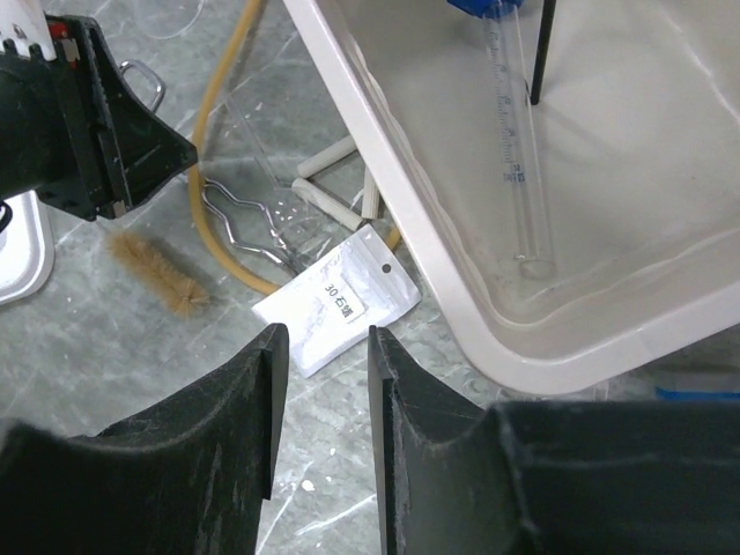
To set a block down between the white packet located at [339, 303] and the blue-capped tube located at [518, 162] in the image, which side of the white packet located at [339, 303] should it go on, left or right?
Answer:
right
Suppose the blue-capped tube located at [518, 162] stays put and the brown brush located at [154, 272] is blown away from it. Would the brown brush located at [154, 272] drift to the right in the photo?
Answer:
no
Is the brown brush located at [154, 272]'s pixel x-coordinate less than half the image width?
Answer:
yes
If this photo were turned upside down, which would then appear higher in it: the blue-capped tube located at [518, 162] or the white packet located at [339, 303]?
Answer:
the white packet
